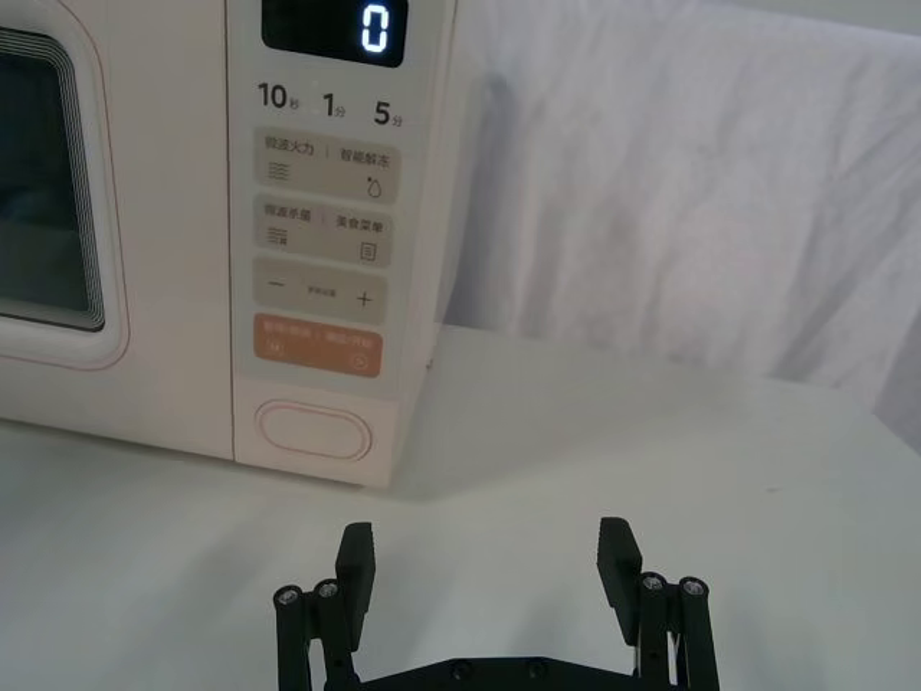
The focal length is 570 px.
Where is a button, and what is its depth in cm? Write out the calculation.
Position in the image: (314, 432)
Edge pixels: (256, 421), (371, 440)
Size in the image = √((371 - 256)² + (440 - 421)²) = 117 px
Real size ≈ 5.6 cm
Distance = focal length × real size / size in the image = 570 × 5.6 / 117 = 27.3 cm
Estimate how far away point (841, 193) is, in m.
0.523
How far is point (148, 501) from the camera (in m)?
0.269
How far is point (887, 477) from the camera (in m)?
0.399
